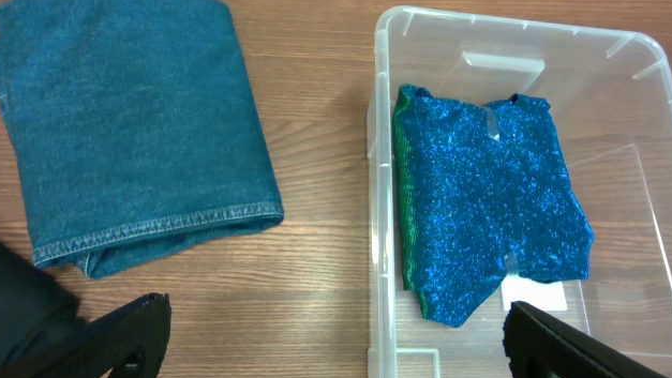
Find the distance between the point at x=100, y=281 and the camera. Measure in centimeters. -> 33.5
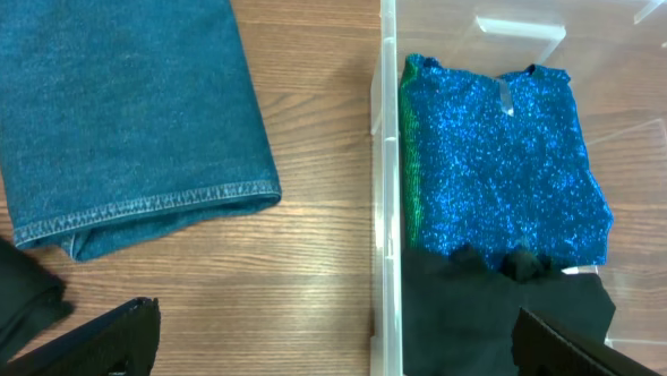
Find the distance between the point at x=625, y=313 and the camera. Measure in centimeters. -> 37.8
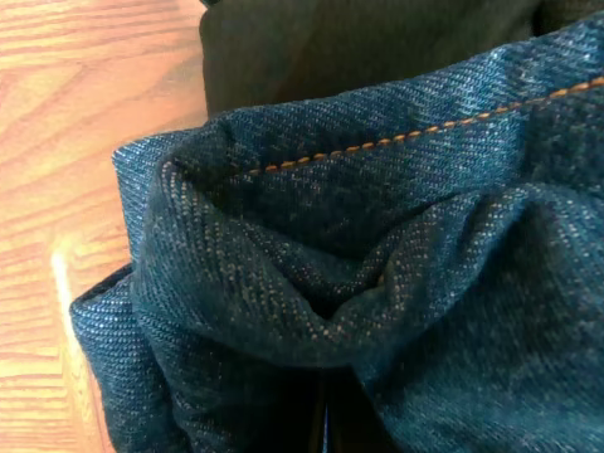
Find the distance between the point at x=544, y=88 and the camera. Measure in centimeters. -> 10.8
